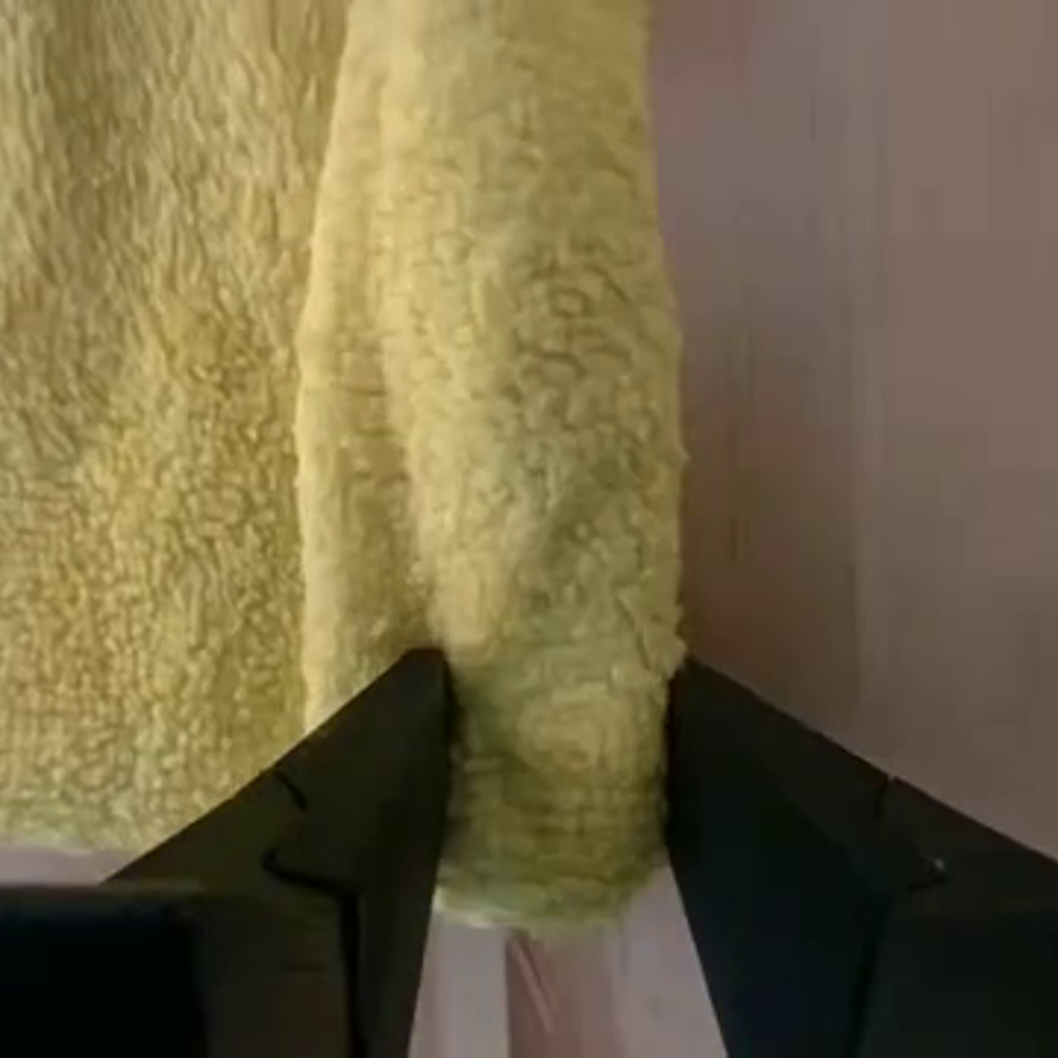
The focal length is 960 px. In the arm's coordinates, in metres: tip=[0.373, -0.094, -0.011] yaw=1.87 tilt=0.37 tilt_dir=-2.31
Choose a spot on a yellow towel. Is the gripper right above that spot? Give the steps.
Yellow towel: pixel (107, 348)
Spot straight below the gripper: (566, 703)
Gap right in the image ≈ -0.054 m
Gap up in the image ≈ 0.042 m
Image right, in the arm's axes = (cos(yaw), sin(yaw)) = (cos(1.87), sin(1.87)) = (-0.295, 0.956)
Image up, in the arm's axes = (-sin(yaw), cos(yaw)) = (-0.956, -0.295)
Move = gap right × image right + gap up × image up = -0.054 × (-0.295, 0.956) + 0.042 × (-0.956, -0.295) = (-0.024, -0.064) m
Goal = tip + move = (0.373, -0.094) + (-0.024, -0.064) = (0.349, -0.158) m
Distance to move = √((-0.024)² + (-0.064)²) = 0.068 m
Lined up (within 0.02 m)? 0.068 ≥ 0.02, so no
